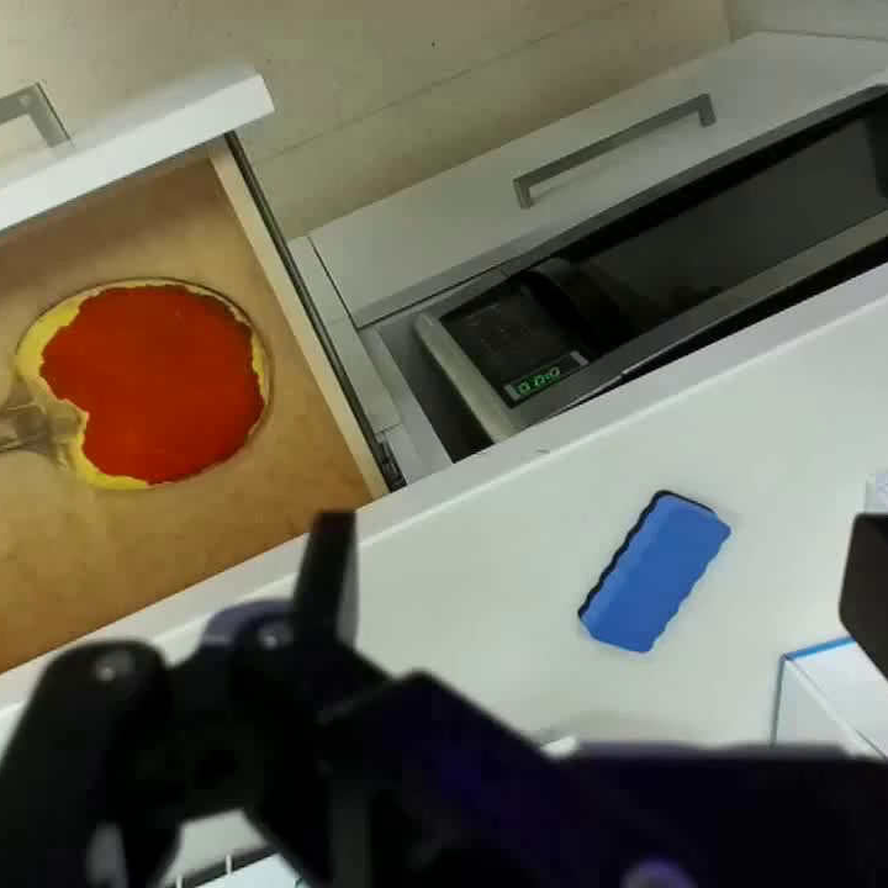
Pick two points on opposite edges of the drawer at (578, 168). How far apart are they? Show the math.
True size ≈ 69.5 cm
Opposite edges: (333, 280), (862, 40)
Size in the image = √((862 - 333)² + (280 - 40)²) = 581 px
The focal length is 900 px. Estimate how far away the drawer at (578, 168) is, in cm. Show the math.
Distance from the camera = focal length × true size / size in the image = 900 × 69.5 / 581 = 107.7 cm
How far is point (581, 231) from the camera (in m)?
0.901
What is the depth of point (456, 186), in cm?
115.9
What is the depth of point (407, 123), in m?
1.366
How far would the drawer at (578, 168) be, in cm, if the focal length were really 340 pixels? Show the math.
Distance from the camera = focal length × true size / size in the image = 340 × 69.5 / 581 = 40.7 cm
